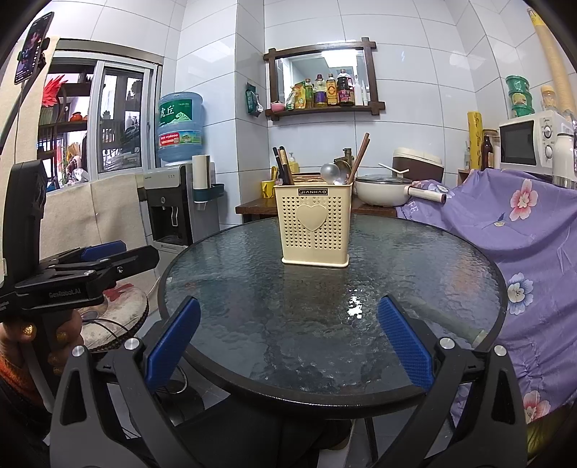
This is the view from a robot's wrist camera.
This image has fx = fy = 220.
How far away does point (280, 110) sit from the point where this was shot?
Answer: 1.286 metres
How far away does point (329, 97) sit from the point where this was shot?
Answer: 1.166 metres
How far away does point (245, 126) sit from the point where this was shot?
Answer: 1.178 metres
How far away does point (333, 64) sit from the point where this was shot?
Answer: 1.154 metres
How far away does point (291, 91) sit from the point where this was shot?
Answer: 1.244 metres
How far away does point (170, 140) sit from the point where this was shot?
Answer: 0.969 metres
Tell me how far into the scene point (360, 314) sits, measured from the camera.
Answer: 0.281 metres
